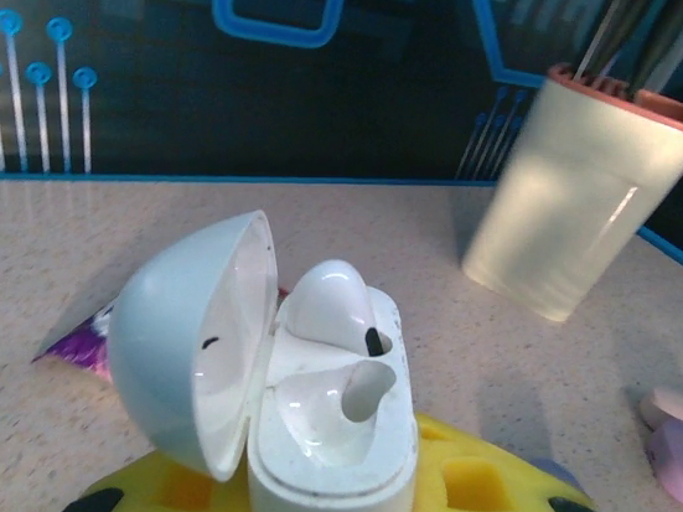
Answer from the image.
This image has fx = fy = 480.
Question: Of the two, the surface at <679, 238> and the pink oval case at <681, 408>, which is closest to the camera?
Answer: the pink oval case at <681, 408>

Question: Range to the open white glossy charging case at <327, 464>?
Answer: around 0.053m

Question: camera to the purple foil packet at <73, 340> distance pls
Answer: around 0.273m

